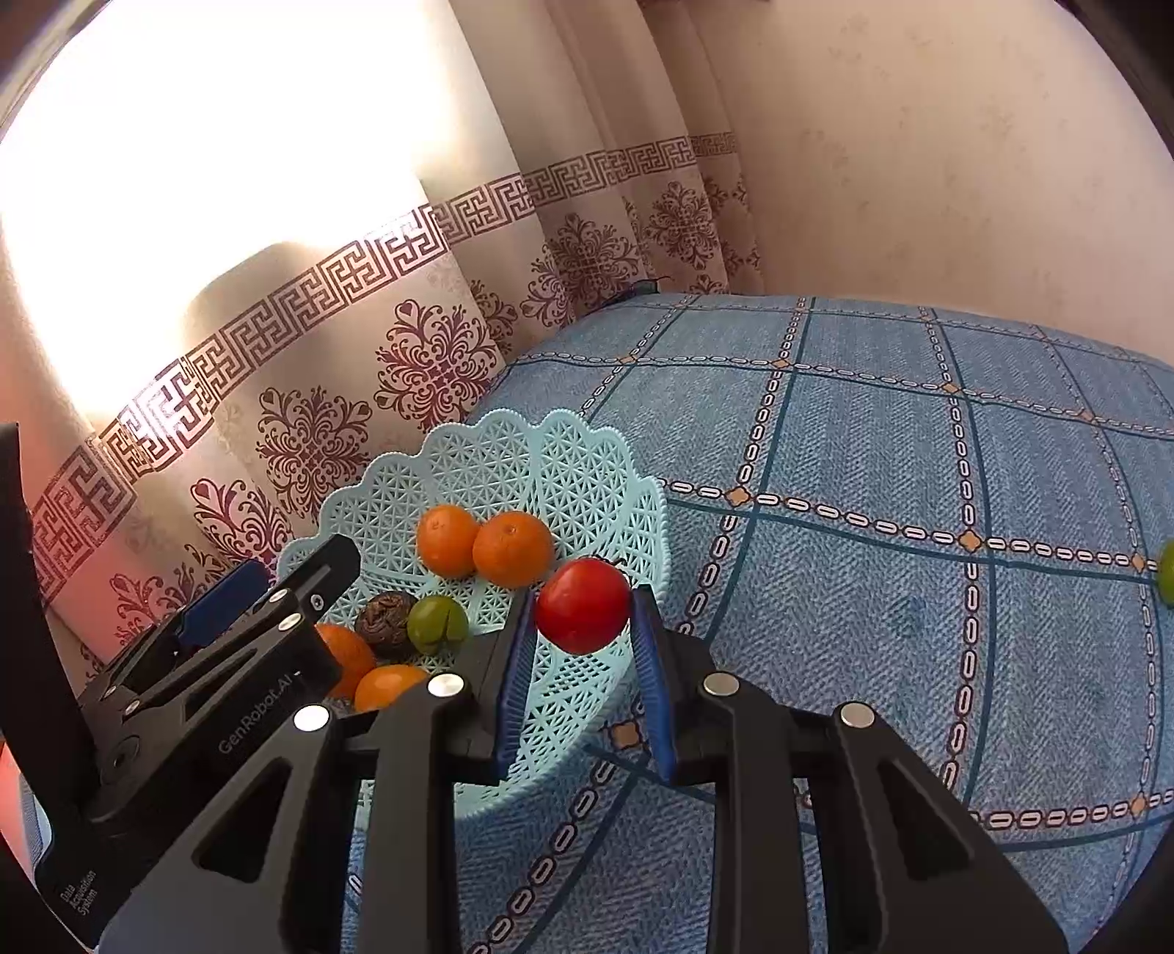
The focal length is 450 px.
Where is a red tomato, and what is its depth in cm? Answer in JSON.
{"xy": [580, 610], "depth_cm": 10.8}
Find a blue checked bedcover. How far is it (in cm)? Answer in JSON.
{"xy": [923, 511], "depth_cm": 17.6}
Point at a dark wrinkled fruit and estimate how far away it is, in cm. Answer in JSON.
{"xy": [381, 621], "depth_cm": 20.0}
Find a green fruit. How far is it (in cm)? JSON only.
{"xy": [438, 617], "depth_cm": 18.9}
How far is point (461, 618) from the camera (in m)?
0.194
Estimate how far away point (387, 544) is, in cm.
25.3
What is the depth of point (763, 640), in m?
0.164
